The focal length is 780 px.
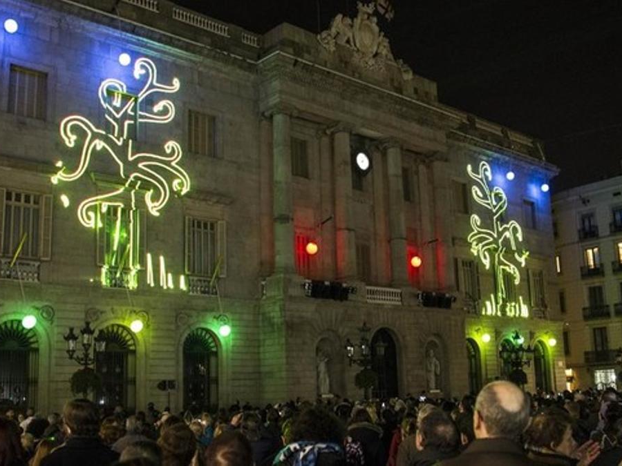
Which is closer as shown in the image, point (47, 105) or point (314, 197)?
point (47, 105)

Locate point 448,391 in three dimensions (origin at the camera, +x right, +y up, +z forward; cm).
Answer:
(645, -744, 3686)

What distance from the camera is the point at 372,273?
35.9 meters

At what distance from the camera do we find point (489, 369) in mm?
41021

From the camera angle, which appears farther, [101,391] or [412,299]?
[412,299]

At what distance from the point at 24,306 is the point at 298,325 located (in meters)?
10.6

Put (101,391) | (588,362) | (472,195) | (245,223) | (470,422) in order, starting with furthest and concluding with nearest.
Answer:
(588,362)
(472,195)
(245,223)
(101,391)
(470,422)

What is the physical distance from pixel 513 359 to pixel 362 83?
678 inches

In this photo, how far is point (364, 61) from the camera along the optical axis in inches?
1446

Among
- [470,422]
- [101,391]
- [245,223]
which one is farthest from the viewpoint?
[245,223]

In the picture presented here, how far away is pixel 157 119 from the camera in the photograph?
98.8 feet

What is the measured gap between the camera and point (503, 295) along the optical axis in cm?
4317

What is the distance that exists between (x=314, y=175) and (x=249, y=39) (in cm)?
652

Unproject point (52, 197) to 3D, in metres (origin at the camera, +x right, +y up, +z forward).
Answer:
(-8.82, 1.20, 26.82)

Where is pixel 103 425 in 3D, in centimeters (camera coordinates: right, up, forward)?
(-231, -214, 875)

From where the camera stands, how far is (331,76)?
112 feet

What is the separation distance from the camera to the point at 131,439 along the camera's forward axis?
24.4 ft

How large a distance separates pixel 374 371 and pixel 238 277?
24.7ft

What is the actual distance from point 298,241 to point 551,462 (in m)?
28.0

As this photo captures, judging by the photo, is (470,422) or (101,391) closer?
(470,422)

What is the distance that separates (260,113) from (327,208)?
5091 mm

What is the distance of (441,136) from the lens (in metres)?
39.9

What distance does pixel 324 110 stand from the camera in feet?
112
